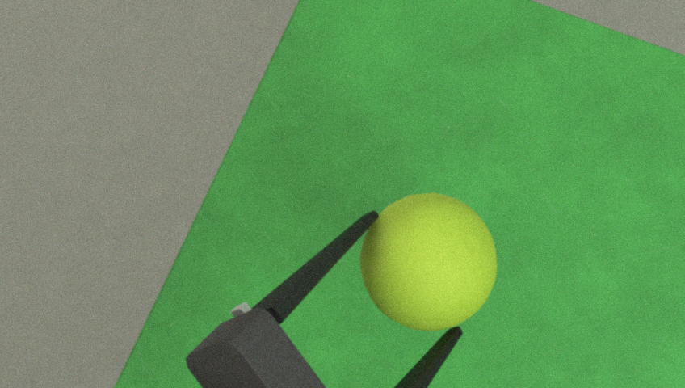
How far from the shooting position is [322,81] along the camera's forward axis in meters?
1.041

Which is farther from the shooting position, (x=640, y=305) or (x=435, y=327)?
(x=640, y=305)

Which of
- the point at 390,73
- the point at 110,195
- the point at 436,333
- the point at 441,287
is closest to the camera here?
the point at 441,287

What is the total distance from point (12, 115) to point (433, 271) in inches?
48.82

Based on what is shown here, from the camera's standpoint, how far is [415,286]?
32.42 inches

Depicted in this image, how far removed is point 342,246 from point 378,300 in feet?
0.154

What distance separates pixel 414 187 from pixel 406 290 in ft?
0.640

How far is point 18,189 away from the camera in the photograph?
75.37 inches

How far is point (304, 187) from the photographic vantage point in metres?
1.012

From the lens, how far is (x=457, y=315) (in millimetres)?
838

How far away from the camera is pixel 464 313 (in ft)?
2.755

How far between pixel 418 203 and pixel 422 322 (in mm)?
67

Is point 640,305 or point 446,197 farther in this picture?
point 640,305

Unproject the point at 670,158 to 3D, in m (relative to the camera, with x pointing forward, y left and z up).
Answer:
(1.020, -0.226, 0.025)

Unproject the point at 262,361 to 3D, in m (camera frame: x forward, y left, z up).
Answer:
(0.741, 0.040, -0.084)

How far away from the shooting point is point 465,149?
3.353 feet

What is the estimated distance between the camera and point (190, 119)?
1951 millimetres

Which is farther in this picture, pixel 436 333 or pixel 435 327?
pixel 436 333

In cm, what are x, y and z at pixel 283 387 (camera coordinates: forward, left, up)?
(74.5, 2.9, -9.7)

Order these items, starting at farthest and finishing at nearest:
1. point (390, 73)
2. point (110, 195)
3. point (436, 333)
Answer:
point (110, 195) → point (390, 73) → point (436, 333)

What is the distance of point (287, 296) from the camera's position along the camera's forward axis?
2.532 feet

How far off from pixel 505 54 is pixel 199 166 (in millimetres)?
930

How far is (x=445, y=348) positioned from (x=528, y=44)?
0.294m
